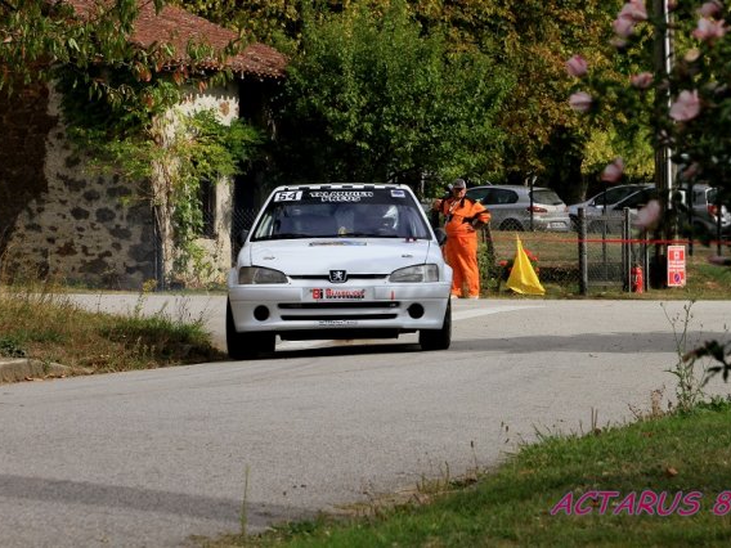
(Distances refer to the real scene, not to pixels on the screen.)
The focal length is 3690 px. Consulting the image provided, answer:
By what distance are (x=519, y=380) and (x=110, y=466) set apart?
1073cm

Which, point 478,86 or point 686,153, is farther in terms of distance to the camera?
point 478,86

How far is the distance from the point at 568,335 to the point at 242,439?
18600 mm

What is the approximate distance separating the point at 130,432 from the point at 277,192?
15.9m

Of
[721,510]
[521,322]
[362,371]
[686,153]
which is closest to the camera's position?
[686,153]

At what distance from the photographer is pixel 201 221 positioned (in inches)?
2636

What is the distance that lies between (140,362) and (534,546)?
2265 cm

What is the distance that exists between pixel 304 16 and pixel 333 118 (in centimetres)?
711

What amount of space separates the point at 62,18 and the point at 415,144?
3311 centimetres

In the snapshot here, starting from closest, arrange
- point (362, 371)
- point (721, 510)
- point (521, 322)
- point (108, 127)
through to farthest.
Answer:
point (721, 510), point (362, 371), point (521, 322), point (108, 127)

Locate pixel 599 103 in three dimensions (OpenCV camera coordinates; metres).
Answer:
(0.79, -0.58, 12.45)

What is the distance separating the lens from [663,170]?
198 ft

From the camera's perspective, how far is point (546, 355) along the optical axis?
35.5 metres

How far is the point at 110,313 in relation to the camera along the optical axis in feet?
141

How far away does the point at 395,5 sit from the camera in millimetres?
78311

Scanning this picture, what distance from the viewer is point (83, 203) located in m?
65.9

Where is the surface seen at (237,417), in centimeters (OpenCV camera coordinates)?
(-87, 97, 2500)

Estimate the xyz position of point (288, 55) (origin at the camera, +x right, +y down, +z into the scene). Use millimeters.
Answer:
(-1624, -4626, 78192)

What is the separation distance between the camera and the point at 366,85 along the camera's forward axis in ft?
241

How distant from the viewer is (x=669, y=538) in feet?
46.4

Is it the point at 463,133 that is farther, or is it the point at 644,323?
the point at 463,133

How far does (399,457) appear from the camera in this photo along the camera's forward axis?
828 inches

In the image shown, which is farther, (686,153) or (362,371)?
(362,371)
